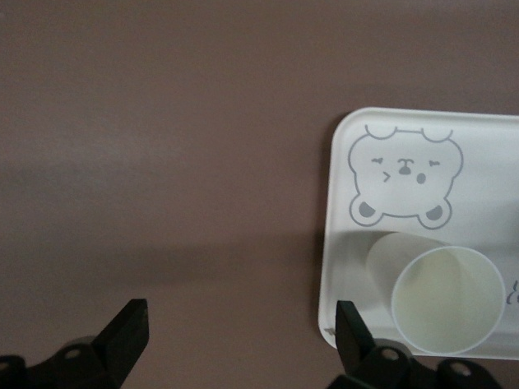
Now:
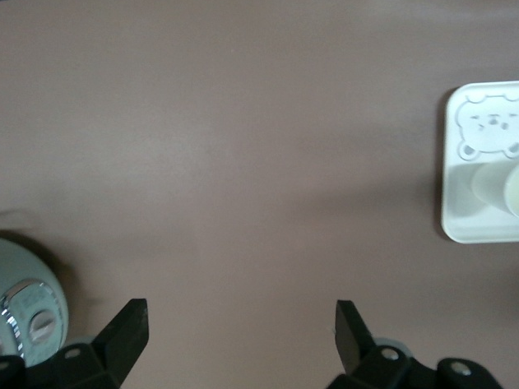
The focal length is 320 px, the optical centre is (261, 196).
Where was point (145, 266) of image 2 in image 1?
out of view
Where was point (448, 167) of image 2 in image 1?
[332, 233]
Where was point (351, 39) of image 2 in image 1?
[193, 19]
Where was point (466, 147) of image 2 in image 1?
[363, 205]
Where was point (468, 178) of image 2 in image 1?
[362, 254]
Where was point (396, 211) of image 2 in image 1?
[252, 292]
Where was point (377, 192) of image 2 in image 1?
[224, 261]
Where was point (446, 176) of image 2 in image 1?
[327, 247]
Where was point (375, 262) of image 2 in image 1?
[217, 366]
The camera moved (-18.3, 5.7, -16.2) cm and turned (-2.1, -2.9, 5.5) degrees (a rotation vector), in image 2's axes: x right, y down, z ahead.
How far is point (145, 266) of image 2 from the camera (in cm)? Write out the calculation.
In image 1: out of view, so can't triangulate
Estimated depth ≈ 49.1 cm
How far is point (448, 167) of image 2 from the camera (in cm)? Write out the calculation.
In image 1: (332, 233)
Lens distortion: small
With the camera's turn undone = (332, 233) rotated by (2.1, 2.9, -5.5) degrees = (352, 214)
Disparity in x = 352 − 448 = -96 px
Pixels from centre = 352 − 261 = 91 px
Depth = (focal length × move right − pixels from centre × move ahead) / disparity = (320 × (-18.3) − 91 × (-16.2)) / (-96) = (-5856 − (-1474.2)) / (-96) = -4381.8 / (-96) = 45.6 cm
